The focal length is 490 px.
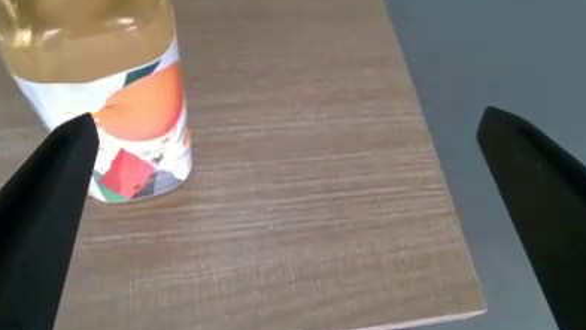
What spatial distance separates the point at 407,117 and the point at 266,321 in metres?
0.16

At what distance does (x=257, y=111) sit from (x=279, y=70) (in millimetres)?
36

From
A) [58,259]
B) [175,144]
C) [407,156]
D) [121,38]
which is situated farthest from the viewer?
[407,156]

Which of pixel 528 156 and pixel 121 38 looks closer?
pixel 528 156

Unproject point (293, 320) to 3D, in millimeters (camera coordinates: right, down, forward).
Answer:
(-1, 81, 257)

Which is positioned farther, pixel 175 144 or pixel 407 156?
pixel 407 156

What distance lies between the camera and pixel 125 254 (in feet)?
0.84

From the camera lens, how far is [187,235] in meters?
0.27

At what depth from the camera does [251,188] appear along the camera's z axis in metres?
0.28

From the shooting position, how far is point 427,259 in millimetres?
287

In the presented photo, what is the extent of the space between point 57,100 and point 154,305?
0.13 meters

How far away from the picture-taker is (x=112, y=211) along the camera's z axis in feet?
0.86

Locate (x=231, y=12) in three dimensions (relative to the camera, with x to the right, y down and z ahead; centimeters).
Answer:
(-4.4, -10.8, 33.8)

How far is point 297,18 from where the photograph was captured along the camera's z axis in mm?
346

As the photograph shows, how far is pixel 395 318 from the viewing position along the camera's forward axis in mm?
268

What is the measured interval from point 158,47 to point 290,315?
0.16m

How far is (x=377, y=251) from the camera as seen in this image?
283 millimetres

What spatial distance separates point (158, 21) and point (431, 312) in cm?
20.9

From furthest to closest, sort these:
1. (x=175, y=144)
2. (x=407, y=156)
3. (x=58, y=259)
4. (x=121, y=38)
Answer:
1. (x=407, y=156)
2. (x=175, y=144)
3. (x=121, y=38)
4. (x=58, y=259)

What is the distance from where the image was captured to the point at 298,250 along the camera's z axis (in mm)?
275

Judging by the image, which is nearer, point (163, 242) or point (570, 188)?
point (570, 188)

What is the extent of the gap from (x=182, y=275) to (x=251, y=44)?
0.532ft

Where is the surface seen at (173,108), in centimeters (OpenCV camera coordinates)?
(-5.1, -2.4, 20.0)
